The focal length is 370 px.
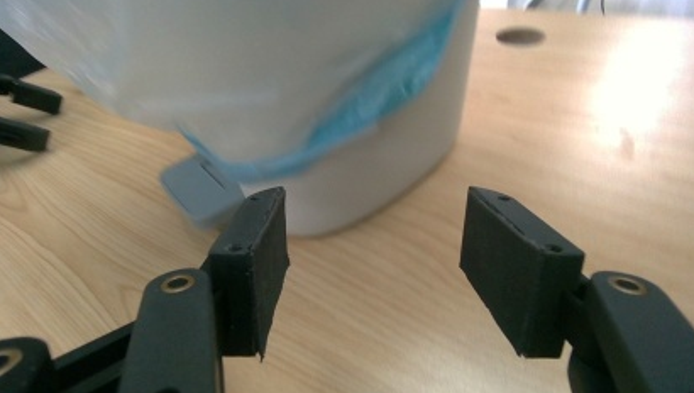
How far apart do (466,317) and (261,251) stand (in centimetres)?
13.6

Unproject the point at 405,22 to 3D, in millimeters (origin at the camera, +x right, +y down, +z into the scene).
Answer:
(23, -69, 145)

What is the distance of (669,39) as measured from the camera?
0.347 meters

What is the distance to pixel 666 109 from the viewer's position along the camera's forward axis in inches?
10.74

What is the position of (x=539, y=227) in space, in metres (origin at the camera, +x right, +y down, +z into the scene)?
(0.040, 0.007, 0.078)

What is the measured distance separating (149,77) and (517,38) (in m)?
0.382

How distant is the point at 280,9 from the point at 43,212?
26.9 centimetres

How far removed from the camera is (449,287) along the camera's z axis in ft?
0.625

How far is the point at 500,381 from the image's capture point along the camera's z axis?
0.156 meters

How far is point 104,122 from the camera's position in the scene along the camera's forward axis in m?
0.365

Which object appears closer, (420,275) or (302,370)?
(302,370)

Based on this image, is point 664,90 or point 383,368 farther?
point 664,90

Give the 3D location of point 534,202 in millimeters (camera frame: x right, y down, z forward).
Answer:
(113, 4, 224)

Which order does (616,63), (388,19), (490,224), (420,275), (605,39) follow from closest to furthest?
(490,224), (388,19), (420,275), (616,63), (605,39)

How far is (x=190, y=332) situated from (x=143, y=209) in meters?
0.243

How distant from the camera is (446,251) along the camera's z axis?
0.677 feet

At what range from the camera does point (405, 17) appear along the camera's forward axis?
0.467ft

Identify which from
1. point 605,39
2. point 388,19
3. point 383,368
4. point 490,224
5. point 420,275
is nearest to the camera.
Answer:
point 490,224

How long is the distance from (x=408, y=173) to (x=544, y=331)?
0.160 m

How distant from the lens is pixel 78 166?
31.3 cm

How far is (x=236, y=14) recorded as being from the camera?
11.7 cm

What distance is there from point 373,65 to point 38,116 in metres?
0.427

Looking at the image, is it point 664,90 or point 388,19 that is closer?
point 388,19
